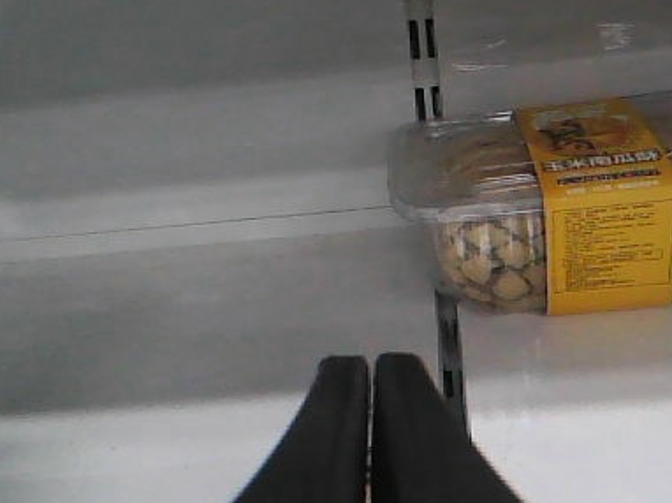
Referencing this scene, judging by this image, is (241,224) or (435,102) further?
(241,224)

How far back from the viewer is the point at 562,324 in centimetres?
51.7

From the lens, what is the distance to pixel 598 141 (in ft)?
1.688

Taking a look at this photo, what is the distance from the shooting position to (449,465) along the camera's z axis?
8.7cm

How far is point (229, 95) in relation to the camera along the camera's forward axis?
0.637m

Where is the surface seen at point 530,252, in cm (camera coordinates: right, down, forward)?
(11.4, 0.1, 50.3)

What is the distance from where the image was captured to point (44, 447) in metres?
0.497

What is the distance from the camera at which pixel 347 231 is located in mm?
676

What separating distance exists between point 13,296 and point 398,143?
12.40 inches

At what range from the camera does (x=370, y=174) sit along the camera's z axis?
0.655 metres

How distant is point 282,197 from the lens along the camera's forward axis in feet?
2.209

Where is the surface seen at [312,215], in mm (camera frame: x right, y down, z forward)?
(-18, -28, 675)

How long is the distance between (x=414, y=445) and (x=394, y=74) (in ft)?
1.789

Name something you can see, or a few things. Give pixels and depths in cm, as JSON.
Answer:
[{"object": "yellow label", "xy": [604, 206], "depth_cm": 46.8}]

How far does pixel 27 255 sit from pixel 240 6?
27.9 centimetres

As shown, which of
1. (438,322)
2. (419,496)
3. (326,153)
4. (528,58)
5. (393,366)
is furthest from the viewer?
(326,153)

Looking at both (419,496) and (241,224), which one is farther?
(241,224)

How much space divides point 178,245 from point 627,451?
0.399 m
